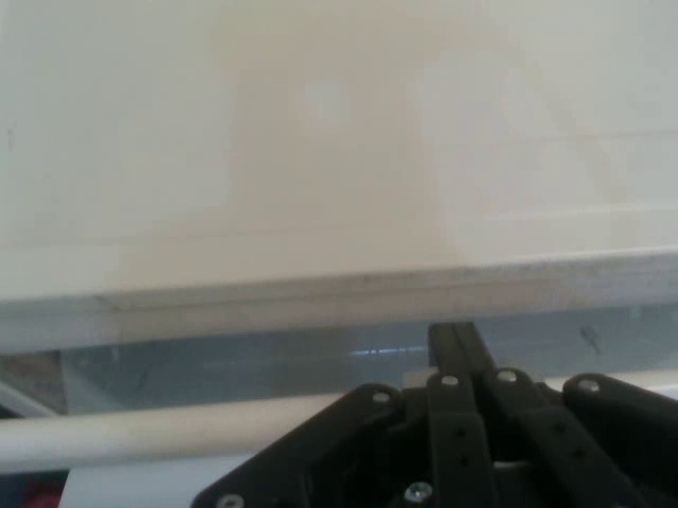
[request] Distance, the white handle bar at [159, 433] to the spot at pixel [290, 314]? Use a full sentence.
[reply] The spot at pixel [290, 314] lies at a distance from the white handle bar at [159, 433] of about 6.6 cm.
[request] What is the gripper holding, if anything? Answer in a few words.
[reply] Nothing visible
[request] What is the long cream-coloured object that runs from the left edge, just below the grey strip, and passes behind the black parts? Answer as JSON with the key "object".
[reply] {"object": "bar"}
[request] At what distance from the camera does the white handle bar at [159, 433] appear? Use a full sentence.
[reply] The distance from the camera to the white handle bar at [159, 433] is 22.8 cm.
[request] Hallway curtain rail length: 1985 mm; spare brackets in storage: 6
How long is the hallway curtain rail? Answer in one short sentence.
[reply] The hallway curtain rail is 1985 mm long.
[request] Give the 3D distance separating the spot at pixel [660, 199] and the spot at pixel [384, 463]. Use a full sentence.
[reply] The Euclidean distance from the spot at pixel [660, 199] to the spot at pixel [384, 463] measures 18.6 cm.
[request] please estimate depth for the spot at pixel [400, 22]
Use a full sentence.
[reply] The camera sees the spot at pixel [400, 22] at a depth of 29.8 cm.
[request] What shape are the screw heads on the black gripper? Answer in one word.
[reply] Round
